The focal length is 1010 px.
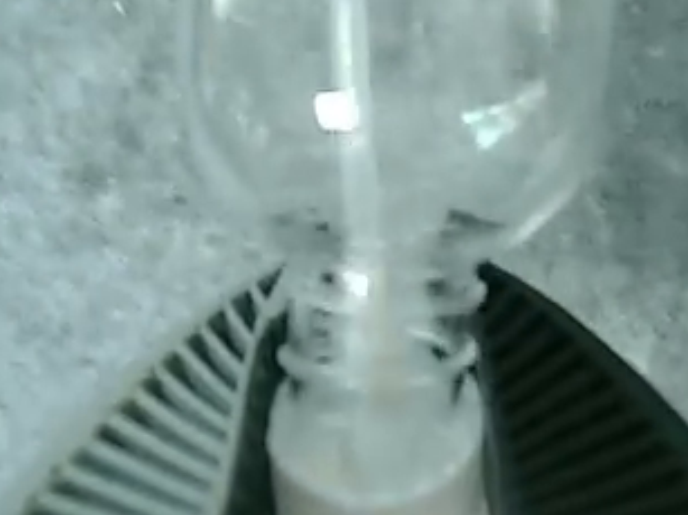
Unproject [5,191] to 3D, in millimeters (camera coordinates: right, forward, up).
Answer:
(-80, 250, 16)

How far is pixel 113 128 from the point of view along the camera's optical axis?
0.24 metres

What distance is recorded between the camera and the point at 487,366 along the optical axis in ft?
0.32

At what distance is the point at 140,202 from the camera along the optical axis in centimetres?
23.5

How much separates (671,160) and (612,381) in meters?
0.11

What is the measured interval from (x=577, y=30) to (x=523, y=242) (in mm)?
40

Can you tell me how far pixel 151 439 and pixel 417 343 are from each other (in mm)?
27

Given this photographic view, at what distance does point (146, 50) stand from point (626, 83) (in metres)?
0.11

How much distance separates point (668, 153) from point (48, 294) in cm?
14.6

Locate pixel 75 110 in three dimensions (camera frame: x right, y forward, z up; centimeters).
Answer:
(-6.2, 24.0, 3.4)

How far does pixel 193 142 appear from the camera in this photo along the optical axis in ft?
0.70

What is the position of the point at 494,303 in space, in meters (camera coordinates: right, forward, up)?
(0.016, 0.107, -0.005)

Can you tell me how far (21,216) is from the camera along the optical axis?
0.25 m

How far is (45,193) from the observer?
0.24 m

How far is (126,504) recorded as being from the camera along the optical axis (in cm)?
8.2

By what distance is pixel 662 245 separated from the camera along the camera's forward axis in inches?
7.50

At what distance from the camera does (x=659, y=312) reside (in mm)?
192

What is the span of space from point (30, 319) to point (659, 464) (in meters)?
0.19

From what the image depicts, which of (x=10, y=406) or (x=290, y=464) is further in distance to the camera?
(x=10, y=406)
